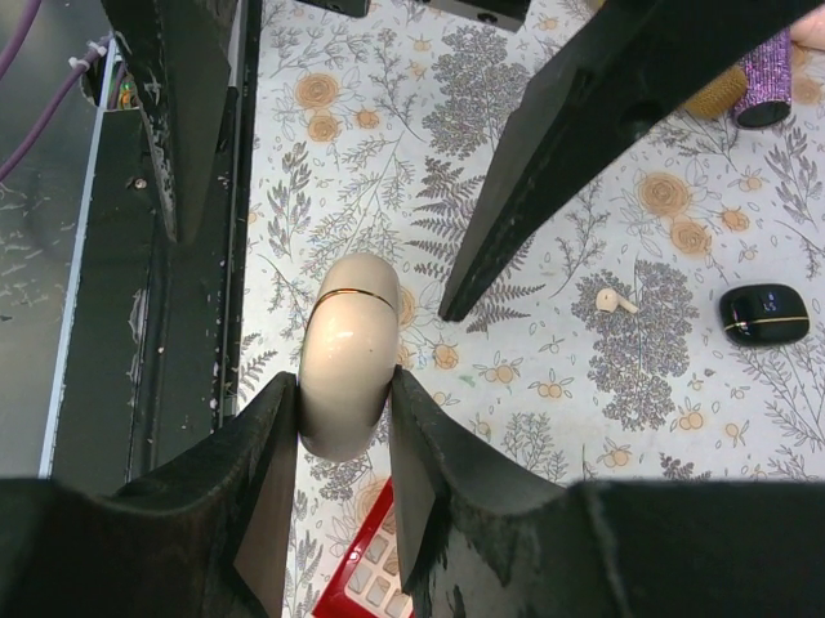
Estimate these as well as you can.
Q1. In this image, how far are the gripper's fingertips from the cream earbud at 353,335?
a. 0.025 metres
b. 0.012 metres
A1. a

